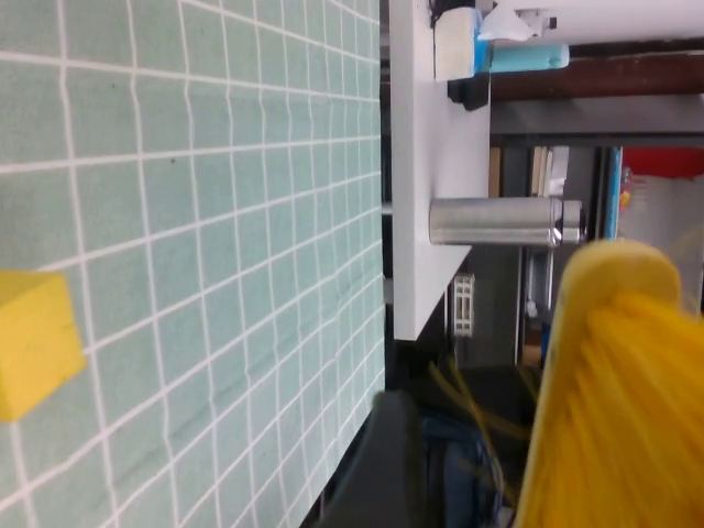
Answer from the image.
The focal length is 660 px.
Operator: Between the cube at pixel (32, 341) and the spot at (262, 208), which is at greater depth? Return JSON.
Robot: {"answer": "spot at (262, 208)"}
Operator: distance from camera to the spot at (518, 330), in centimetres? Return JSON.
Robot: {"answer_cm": 243.1}
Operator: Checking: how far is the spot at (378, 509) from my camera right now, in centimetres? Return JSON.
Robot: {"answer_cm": 7.2}
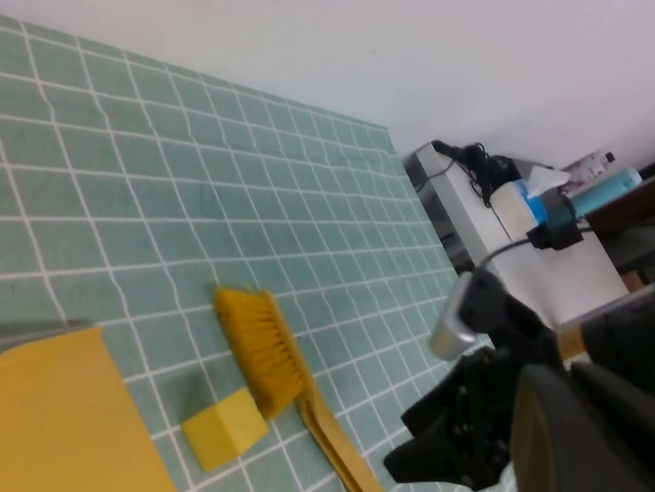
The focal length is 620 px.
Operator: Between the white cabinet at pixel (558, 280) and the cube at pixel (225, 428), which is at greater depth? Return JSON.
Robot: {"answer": "white cabinet"}
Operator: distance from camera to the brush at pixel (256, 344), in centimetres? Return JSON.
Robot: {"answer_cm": 48.1}
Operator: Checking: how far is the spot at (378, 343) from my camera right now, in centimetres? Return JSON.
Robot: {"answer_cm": 64.6}
